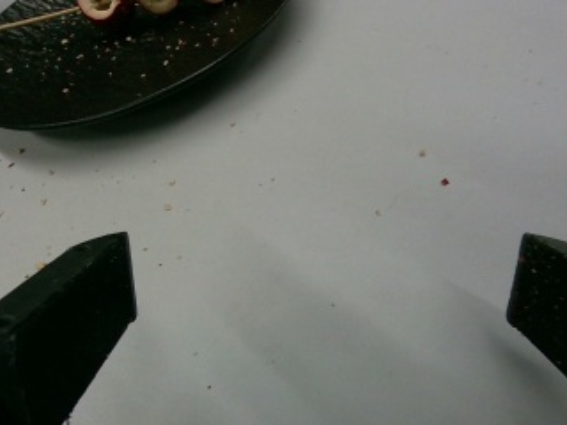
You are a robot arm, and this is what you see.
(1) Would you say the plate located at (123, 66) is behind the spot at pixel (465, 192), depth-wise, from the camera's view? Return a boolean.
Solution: True
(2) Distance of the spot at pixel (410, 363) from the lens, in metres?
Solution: 0.106 metres
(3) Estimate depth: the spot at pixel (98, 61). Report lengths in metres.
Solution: 0.222 metres
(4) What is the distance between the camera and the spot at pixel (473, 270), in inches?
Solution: 4.6 inches
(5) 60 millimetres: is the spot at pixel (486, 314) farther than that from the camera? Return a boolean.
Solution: True
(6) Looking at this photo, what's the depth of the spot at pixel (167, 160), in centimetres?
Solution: 17.5 centimetres
